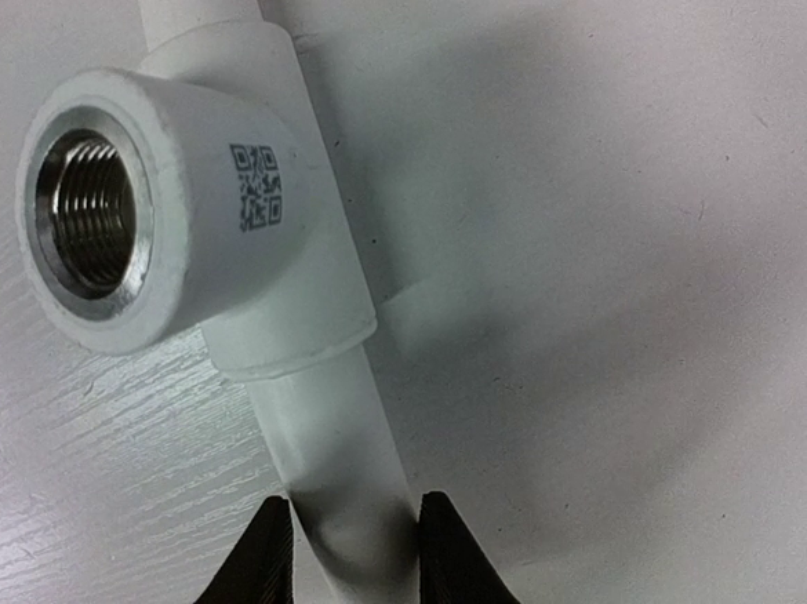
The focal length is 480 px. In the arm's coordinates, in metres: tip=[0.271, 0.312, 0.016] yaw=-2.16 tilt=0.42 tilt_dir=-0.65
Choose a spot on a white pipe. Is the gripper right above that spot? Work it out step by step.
White pipe: at (320, 414)
Going straight down, the gripper lands at: (366, 511)
Gap right in the picture ≈ -0.009 m
Gap up in the picture ≈ 0.026 m
Picture right, in the arm's axes = (cos(yaw), sin(yaw)) = (cos(-2.16), sin(-2.16)) = (-0.556, -0.831)
Picture up, in the arm's axes = (-sin(yaw), cos(yaw)) = (0.831, -0.556)
Move = gap right × picture right + gap up × picture up = -0.009 × (-0.556, -0.831) + 0.026 × (0.831, -0.556) = (0.027, -0.007) m
New position = tip + move = (0.271, 0.312) + (0.027, -0.007) = (0.298, 0.305) m
Distance to move = √(0.027² + (-0.007)²) = 0.028 m
Lined up (within 0.02 m)? 0.028 ≥ 0.02, so no
